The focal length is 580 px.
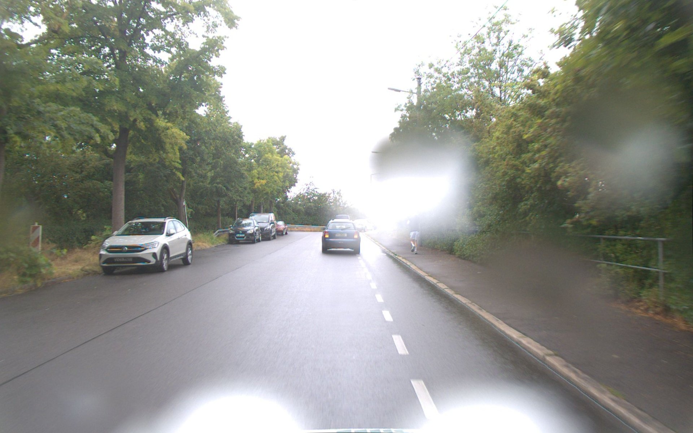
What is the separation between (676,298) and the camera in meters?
7.37

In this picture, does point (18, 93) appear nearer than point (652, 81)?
No

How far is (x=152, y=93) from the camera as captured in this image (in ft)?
64.6

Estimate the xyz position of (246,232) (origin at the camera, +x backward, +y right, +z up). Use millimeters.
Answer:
(-36072, -6544, -1150)

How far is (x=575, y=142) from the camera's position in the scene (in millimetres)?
6208

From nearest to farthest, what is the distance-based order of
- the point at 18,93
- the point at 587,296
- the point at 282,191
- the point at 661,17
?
the point at 661,17
the point at 587,296
the point at 18,93
the point at 282,191

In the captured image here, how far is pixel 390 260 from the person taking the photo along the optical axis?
71.6ft

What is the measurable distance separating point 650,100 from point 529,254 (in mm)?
10397

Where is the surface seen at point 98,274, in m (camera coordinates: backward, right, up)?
(-16.32, -7.10, -1.65)

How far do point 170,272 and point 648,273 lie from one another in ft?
40.1

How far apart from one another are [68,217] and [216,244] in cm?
880

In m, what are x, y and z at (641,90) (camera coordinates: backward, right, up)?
(-4.28, 2.12, 0.86)

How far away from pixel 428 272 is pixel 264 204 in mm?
45279

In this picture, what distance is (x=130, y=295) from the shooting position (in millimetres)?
11425

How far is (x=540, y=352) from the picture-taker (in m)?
6.56

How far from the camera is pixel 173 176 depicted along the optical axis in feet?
90.7

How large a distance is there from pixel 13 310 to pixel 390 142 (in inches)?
1056

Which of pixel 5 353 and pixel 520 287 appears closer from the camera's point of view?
pixel 5 353

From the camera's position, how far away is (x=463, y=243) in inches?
831

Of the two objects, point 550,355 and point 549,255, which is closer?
point 550,355

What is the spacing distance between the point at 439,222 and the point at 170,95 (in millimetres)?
14719

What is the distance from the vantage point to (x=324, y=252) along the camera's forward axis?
25.8m

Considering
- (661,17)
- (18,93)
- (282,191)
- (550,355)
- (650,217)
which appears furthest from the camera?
(282,191)
